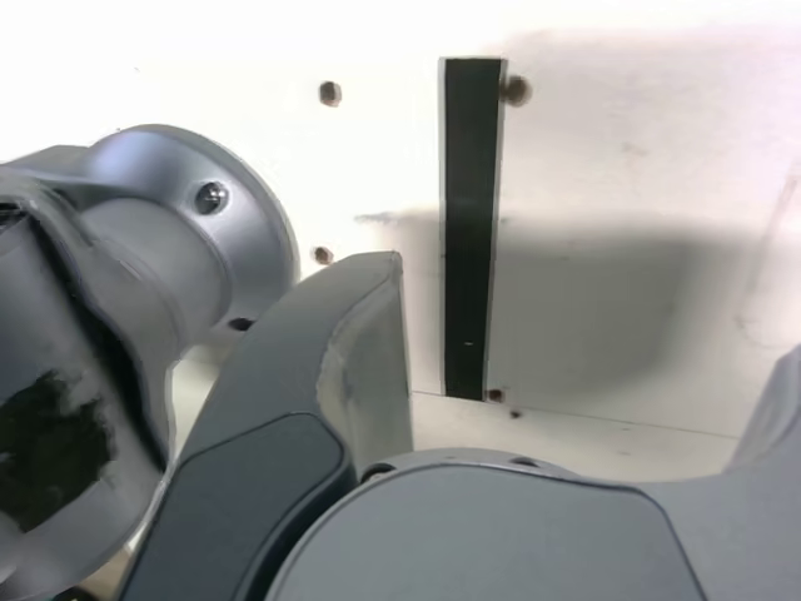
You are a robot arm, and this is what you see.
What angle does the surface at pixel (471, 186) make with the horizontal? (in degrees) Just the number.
0

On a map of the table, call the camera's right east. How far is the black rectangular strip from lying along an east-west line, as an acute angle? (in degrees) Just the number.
87

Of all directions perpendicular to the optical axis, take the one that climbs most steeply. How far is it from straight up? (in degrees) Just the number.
54

